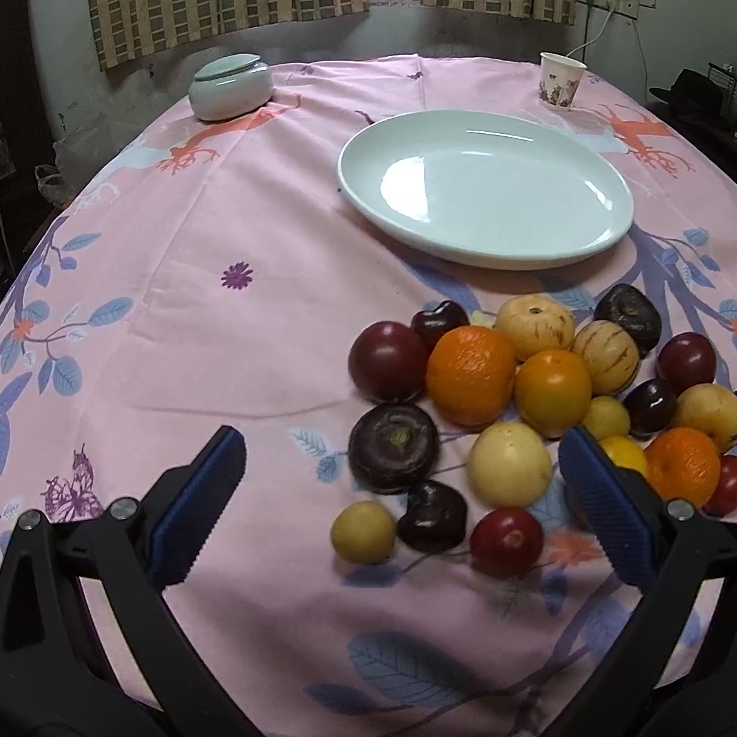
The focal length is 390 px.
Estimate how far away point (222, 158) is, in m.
0.392
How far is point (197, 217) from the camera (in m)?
0.311
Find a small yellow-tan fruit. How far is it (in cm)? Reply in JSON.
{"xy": [535, 322], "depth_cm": 19.2}
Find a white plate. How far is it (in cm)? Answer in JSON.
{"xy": [476, 188], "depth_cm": 32.3}
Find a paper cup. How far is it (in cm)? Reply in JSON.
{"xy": [560, 72], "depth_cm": 44.6}
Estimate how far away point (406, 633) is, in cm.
11.2
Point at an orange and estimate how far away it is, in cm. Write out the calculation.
Position in the image: (472, 365)
Edges: (462, 424), (478, 326)
Size in the image = sqrt((478 - 462)**2 + (424 - 326)**2) = 99 px
Actual size ~ 4.6 cm
Depth = focal length * actual size / size in the image = 390 * 4.6 / 99 = 18.1 cm
